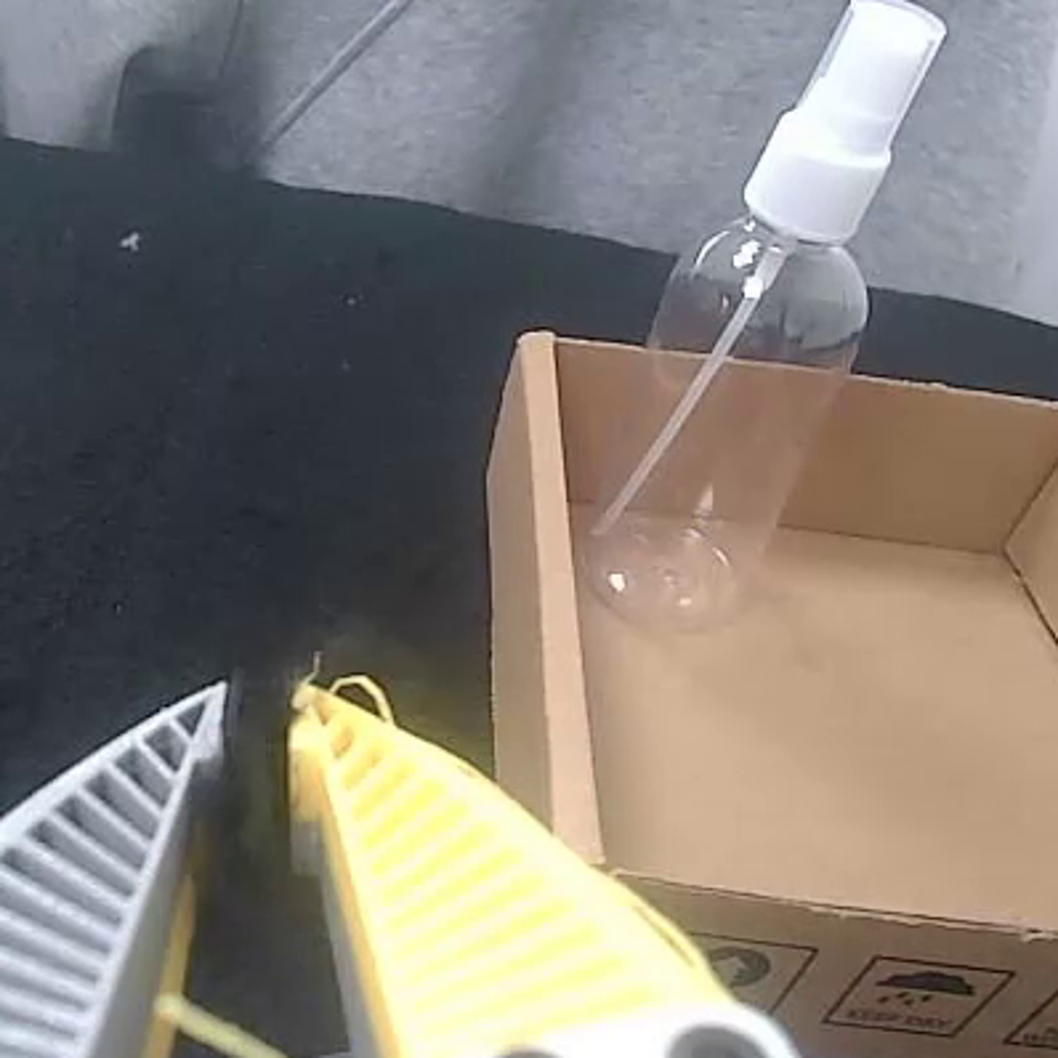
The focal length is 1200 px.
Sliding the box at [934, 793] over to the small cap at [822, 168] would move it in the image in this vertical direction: up.
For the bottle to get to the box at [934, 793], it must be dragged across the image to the right.
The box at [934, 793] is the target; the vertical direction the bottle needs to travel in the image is down.
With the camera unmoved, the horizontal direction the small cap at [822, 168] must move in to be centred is left.
